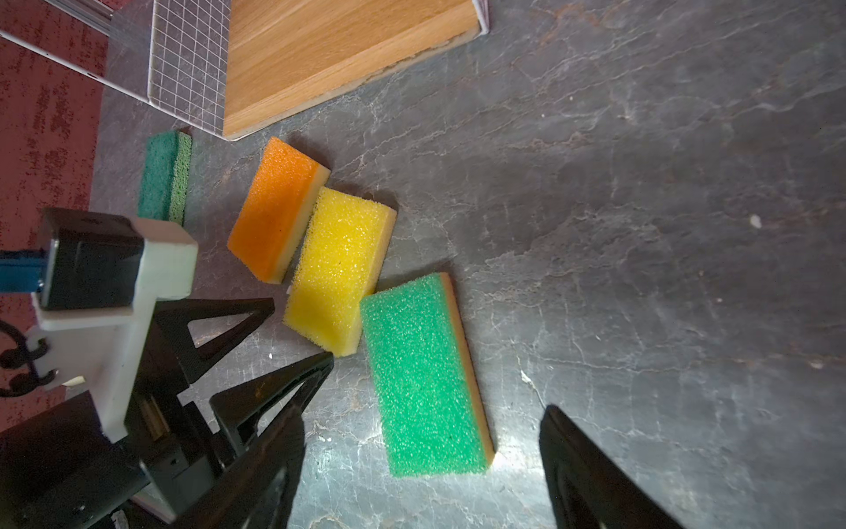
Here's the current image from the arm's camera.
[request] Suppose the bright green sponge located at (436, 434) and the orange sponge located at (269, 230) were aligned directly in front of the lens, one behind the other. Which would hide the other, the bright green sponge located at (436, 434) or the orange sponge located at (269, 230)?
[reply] The bright green sponge.
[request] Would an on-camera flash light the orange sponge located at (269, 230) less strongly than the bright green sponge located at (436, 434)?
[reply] Yes.
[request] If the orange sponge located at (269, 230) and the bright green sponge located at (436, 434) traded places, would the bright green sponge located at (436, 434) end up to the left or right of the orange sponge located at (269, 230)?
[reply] Left.
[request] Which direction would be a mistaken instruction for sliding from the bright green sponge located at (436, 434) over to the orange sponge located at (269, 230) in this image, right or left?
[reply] Right.
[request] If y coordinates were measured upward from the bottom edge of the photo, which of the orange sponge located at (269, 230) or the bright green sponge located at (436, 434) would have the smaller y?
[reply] The bright green sponge.
